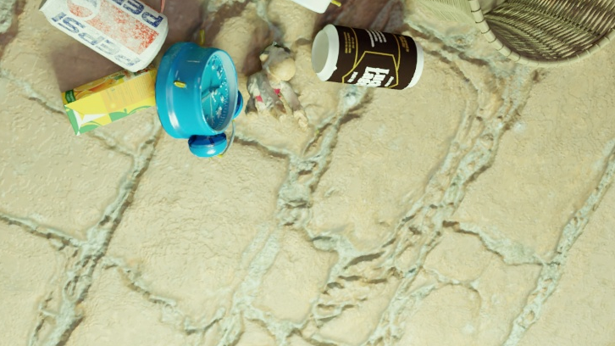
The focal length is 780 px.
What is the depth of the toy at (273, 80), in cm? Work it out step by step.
Endpoints: (282, 45), (299, 125)
Physical span ≈ 10.3 cm
Span in the image = √((299 - 282)² + (125 - 45)²) = 82 px
Depth = focal length · physical span / span in the image = 780 · 10.3 / 82 = 98.0 cm
